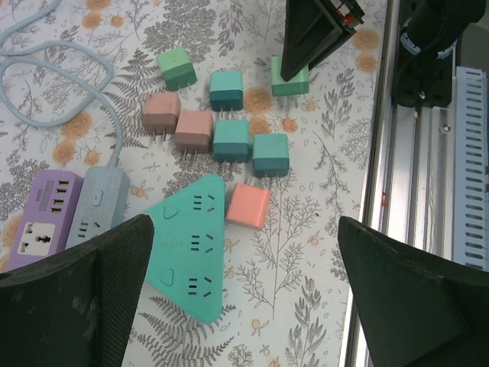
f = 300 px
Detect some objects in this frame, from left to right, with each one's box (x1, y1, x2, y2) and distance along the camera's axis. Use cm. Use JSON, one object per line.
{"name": "purple power strip", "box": [6, 170, 83, 271], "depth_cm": 31.8}
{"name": "teal plug adapter", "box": [66, 167, 130, 248], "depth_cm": 32.7}
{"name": "pink plug adapter", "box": [142, 93, 181, 141], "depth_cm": 36.0}
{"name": "green triangular power strip", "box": [145, 175, 225, 323], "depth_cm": 29.6}
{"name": "pink plug adapter", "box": [174, 110, 214, 155], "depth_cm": 35.0}
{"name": "pink plug adapter", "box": [225, 184, 271, 231], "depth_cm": 32.0}
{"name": "gray power strip", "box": [452, 67, 489, 271], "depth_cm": 33.1}

